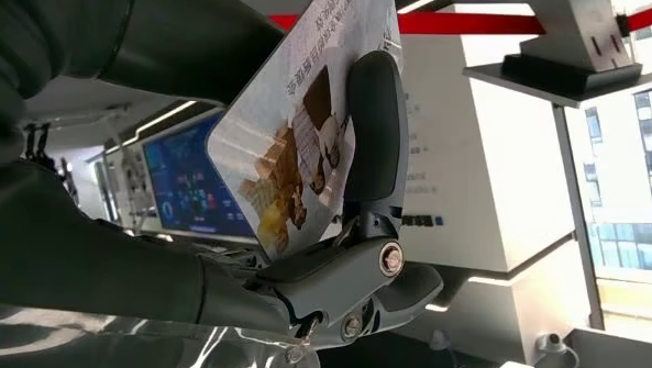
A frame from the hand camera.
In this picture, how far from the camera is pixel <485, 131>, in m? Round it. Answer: 3.3 m.
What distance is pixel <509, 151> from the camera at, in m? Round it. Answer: 3.5 m.
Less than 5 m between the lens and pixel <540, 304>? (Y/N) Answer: Y.
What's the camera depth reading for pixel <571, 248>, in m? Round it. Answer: 3.9 m.
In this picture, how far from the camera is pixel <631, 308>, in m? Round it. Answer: 3.9 m.
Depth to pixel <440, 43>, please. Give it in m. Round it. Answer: 3.3 m.
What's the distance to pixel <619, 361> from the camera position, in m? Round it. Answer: 3.5 m.
